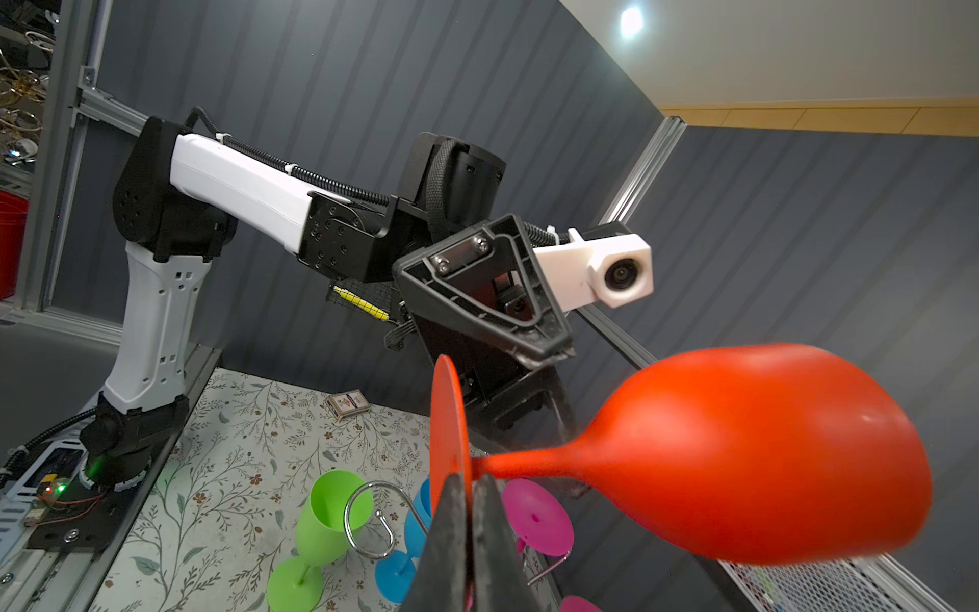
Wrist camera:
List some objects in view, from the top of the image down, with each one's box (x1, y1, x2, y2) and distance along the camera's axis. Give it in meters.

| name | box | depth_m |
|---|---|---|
| small box | [327, 390, 371, 420] | 0.810 |
| green plastic goblet | [266, 470, 373, 612] | 0.479 |

